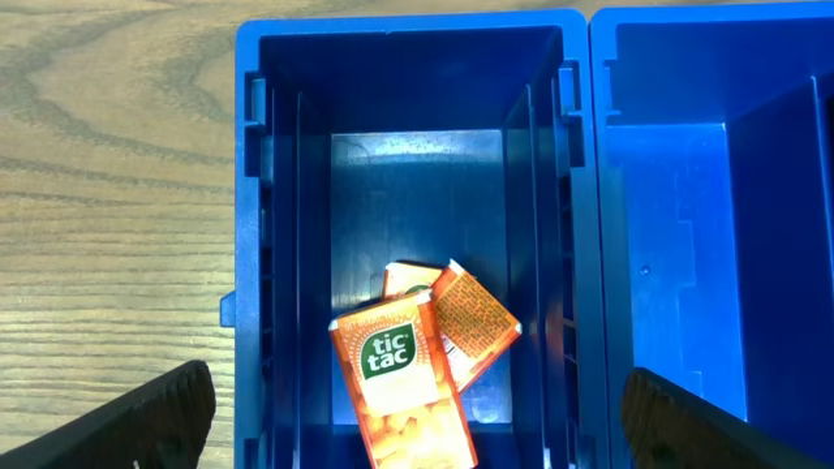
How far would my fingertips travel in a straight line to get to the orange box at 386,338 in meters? about 0.050 metres
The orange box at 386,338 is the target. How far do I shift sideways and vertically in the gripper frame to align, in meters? 0.011 metres to the left, 0.022 metres down
